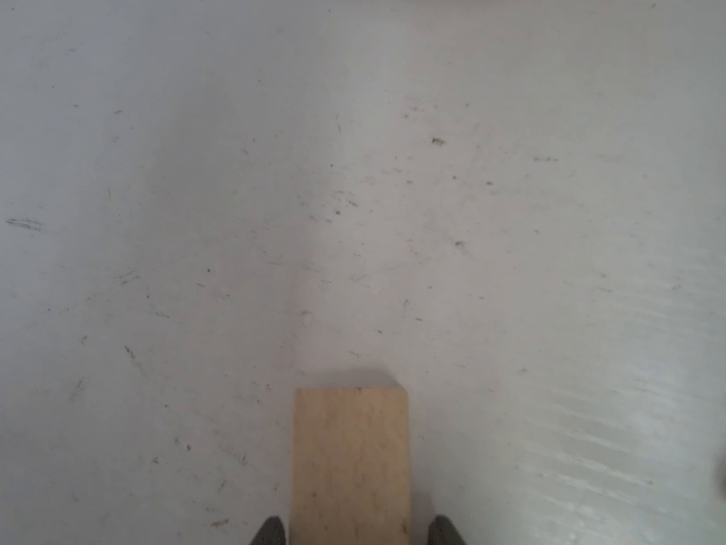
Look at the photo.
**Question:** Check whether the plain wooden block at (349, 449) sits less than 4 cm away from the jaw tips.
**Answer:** Yes.

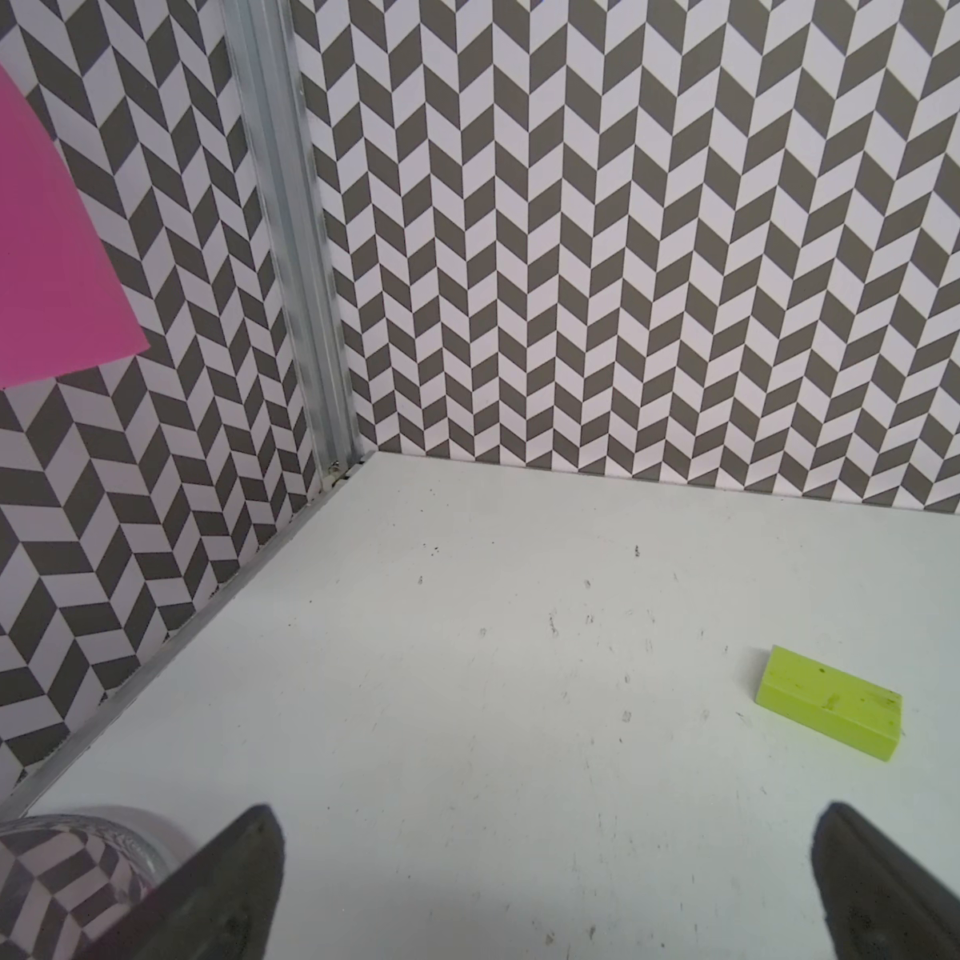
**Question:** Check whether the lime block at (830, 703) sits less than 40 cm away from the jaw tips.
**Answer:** Yes.

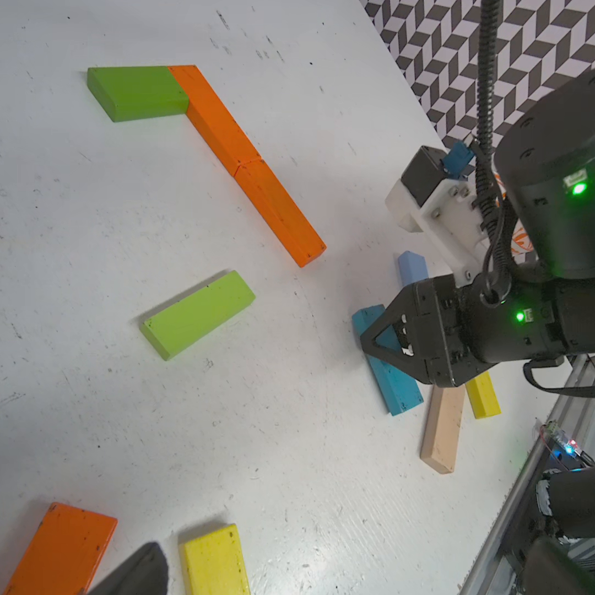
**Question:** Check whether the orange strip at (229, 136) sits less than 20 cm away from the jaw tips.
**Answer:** No.

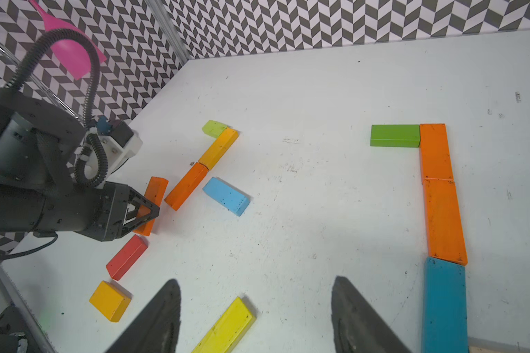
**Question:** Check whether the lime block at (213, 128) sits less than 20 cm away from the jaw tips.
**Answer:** No.

